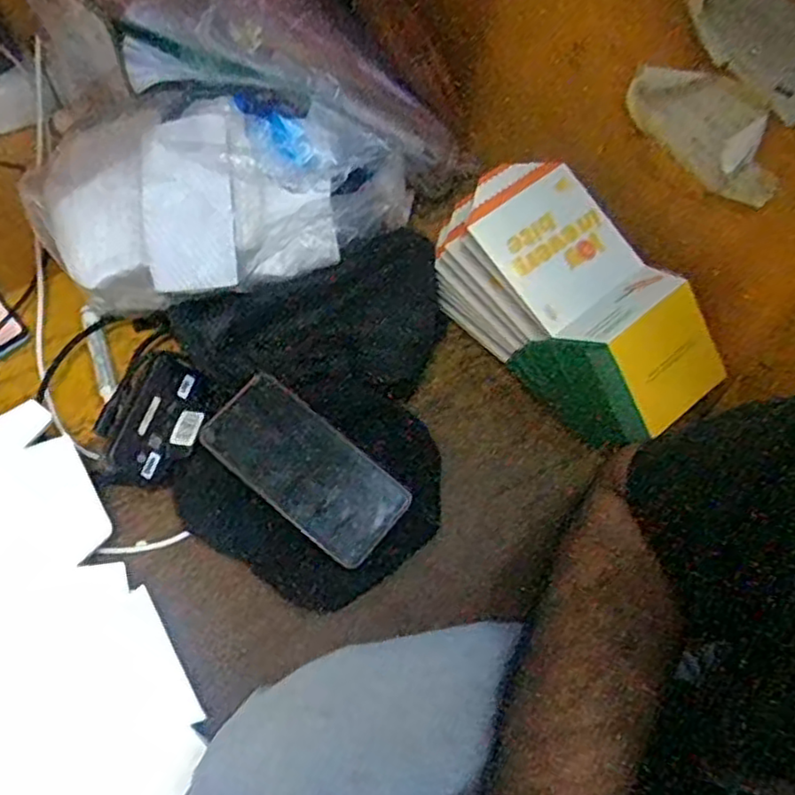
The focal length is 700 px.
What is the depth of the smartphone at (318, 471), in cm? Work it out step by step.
Edge pixels: (226, 402), (384, 537)
True span parallel to the image plane: about 16.2 cm
Apparent span = sqrt((384 - 226)^2 + (537 - 402)^2) = 208 px
Depth = focal length * true span / apparent span = 700 * 16.2 / 208 = 54.5 cm
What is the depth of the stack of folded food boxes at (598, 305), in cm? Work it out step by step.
Edge pixels: (464, 198), (688, 412)
True span parallel to the image plane: about 25.7 cm
Apparent span = sqrt((688 - 464)^2 + (412 - 198)^2) = 310 px
Depth = focal length * true span / apparent span = 700 * 25.7 / 310 = 58.0 cm
